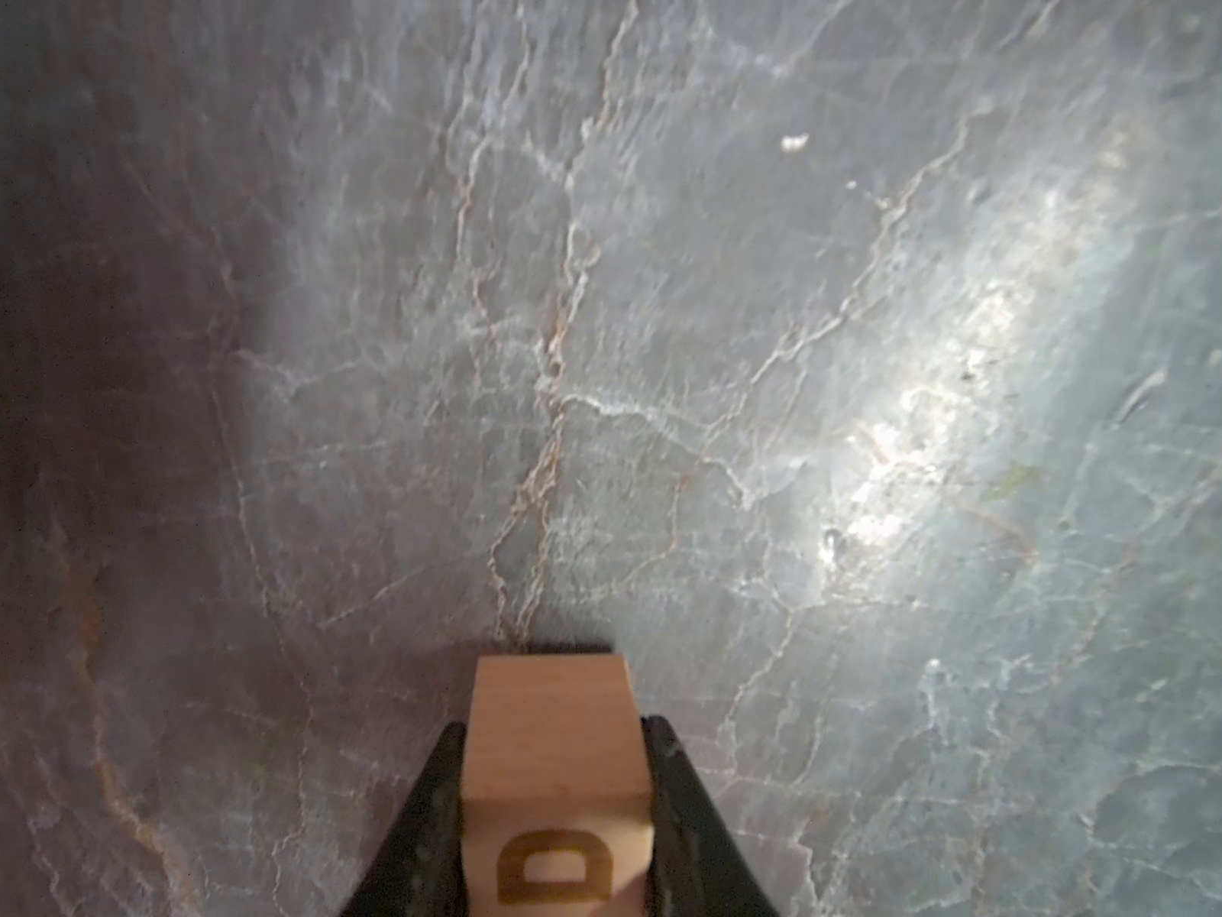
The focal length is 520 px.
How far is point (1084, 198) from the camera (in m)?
0.08
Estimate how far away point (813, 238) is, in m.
0.08
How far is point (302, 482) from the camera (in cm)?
10.4
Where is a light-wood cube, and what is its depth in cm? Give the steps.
Pixel: (557, 775)
Opposite edges: (461, 785), (651, 785)
Span in the image = 651 - 461 = 190 px
True span ≈ 2.9 cm
Depth = focal length * true span / span in the image = 520 * 2.9 / 190 = 7.9 cm
